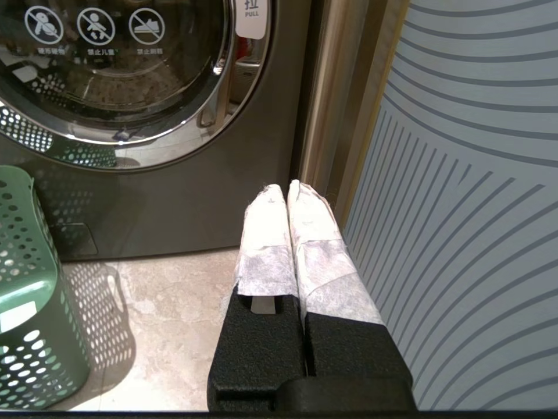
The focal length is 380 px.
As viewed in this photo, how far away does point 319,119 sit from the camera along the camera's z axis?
10.28 inches

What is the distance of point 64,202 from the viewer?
73.2cm

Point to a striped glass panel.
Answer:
[492,203]

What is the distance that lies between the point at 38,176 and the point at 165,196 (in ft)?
0.788

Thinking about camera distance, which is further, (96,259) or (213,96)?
(96,259)

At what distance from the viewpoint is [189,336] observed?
0.770 m

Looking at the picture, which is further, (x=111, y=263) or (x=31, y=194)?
(x=111, y=263)

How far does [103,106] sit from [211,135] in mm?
188

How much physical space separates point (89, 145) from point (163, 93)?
0.542 ft

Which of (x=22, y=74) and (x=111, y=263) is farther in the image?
(x=111, y=263)

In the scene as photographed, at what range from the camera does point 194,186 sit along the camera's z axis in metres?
0.762

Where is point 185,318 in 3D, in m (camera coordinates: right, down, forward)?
(-0.201, 0.232, 0.796)

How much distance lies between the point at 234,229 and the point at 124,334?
1.064ft

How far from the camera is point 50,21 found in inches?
20.18

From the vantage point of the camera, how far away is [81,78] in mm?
574

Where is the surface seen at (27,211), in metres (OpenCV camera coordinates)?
(-0.496, 0.004, 0.708)

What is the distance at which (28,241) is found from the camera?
0.753 meters

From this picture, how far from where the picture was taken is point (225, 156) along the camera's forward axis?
0.728 m
